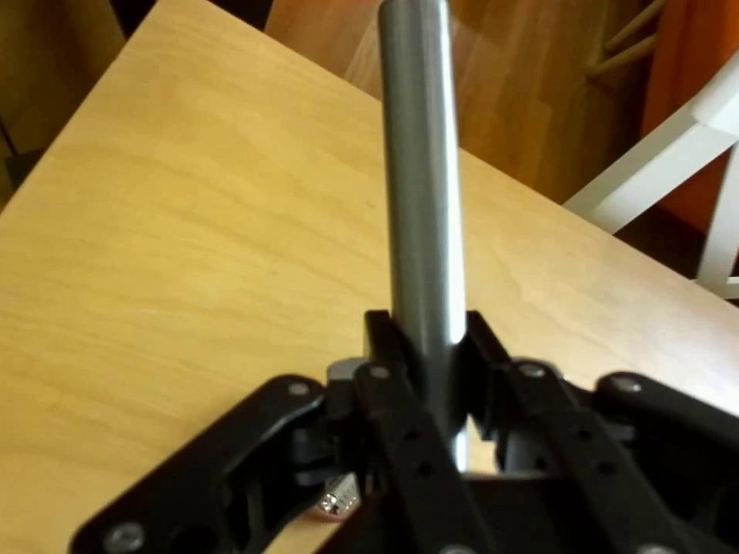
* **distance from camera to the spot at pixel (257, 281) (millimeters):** 301
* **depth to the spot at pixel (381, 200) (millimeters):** 353
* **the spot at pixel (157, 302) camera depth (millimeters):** 275
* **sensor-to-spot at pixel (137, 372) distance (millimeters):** 259
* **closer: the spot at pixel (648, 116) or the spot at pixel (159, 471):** spot at pixel (159, 471)
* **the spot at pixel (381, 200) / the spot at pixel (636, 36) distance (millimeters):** 1797
